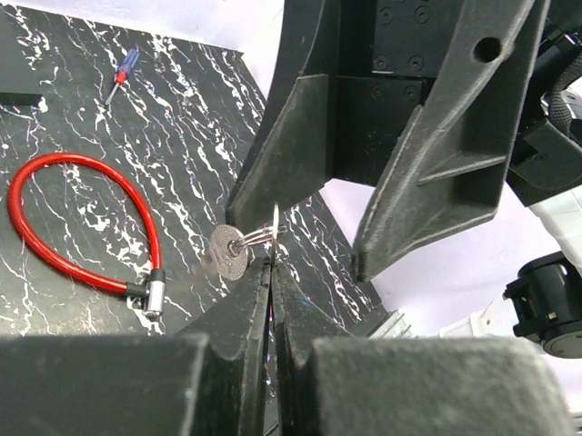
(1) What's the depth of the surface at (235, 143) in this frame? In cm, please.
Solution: About 79.6 centimetres.
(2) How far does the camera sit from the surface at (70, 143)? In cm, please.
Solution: About 53.5 centimetres.
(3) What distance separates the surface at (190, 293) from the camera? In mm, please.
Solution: About 553 millimetres.
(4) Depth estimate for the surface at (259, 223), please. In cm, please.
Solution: About 15.0 centimetres.
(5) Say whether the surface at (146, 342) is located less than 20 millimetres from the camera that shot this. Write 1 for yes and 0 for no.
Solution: 0
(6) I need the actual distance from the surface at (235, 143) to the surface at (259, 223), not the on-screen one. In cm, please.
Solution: About 67.2 centimetres.
